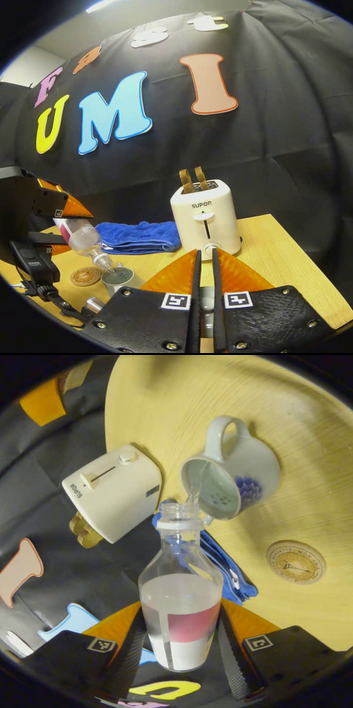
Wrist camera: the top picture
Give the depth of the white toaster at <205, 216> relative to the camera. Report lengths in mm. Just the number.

271

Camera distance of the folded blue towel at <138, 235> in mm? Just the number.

448

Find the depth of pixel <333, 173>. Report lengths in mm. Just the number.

288

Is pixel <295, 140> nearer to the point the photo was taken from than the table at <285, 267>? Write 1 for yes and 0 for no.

0

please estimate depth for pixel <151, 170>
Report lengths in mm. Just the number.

533

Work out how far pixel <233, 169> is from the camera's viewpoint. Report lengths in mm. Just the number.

489

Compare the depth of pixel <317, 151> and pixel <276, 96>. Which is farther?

pixel <276, 96>

